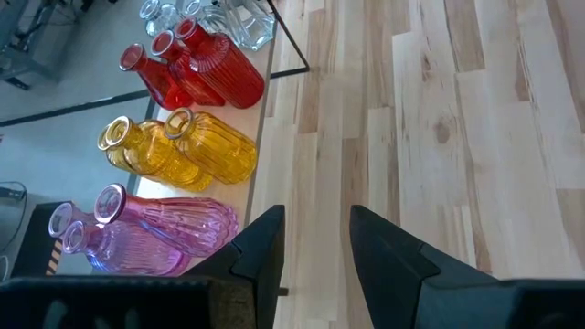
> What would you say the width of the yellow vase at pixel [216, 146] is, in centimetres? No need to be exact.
roughly 5 centimetres
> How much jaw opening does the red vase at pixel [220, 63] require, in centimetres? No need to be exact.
roughly 5 centimetres
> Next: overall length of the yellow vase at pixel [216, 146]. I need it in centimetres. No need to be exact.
roughly 11 centimetres
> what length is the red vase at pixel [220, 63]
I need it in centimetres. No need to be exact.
roughly 13 centimetres
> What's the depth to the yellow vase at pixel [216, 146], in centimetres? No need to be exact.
roughly 31 centimetres
